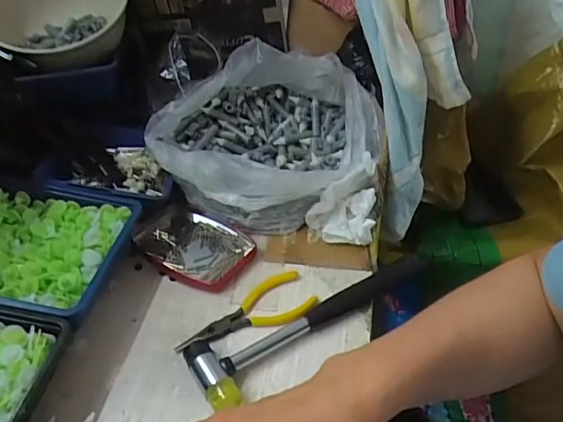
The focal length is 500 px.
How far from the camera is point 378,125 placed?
0.523 metres

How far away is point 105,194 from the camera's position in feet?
1.651

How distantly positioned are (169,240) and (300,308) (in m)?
0.168

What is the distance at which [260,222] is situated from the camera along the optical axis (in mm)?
516

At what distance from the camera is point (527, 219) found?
2.045ft

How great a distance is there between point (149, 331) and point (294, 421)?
9.70 inches

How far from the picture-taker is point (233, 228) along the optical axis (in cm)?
52.5

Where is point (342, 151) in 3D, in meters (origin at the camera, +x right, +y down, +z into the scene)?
(0.066, -0.064, 0.536)

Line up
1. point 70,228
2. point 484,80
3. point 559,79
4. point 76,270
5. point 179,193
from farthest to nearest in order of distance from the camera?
point 484,80, point 559,79, point 179,193, point 70,228, point 76,270

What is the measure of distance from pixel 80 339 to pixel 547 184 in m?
0.559

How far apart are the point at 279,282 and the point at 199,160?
148 mm

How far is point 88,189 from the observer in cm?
50.4

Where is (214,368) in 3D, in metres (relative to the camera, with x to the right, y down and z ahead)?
(-0.052, 0.122, 0.386)

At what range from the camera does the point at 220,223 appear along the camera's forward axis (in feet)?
1.747

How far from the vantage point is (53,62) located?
0.544 m

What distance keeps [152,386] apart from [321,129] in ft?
1.096

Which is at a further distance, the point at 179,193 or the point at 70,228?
the point at 179,193

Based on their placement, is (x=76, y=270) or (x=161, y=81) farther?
(x=161, y=81)

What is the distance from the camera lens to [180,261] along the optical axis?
19.72 inches

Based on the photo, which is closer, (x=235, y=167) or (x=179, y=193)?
(x=235, y=167)

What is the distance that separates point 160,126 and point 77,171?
104 mm

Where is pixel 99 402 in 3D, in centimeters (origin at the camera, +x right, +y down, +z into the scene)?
(-14.3, 15.0, 39.0)

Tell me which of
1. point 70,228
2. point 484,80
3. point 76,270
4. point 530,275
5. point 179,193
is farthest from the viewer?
point 484,80
